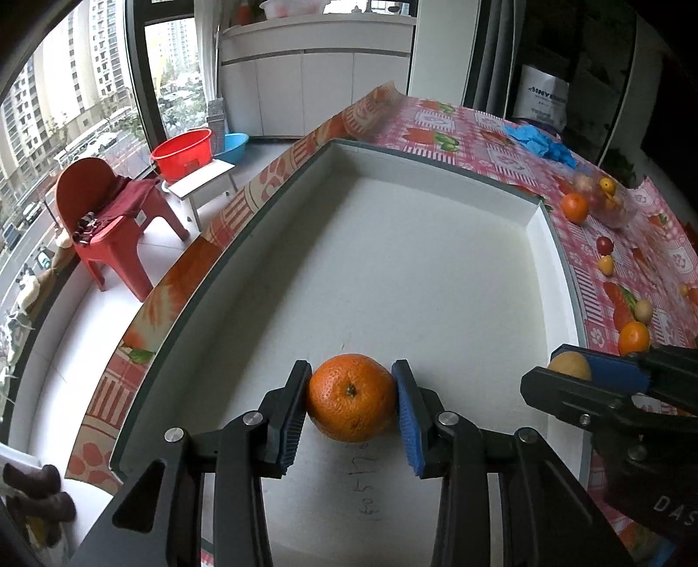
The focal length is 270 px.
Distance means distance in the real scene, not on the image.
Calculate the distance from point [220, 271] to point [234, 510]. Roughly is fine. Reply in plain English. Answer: From point [220, 271] to point [234, 510] it is 0.12 m.
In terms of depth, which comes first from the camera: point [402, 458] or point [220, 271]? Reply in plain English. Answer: Comparing point [402, 458] with point [220, 271], the nearer to the camera is point [402, 458].
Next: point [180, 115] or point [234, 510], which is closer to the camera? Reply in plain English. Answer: From the camera's viewpoint, the closer of point [180, 115] and point [234, 510] is point [234, 510].
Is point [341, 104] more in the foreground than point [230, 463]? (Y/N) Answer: N
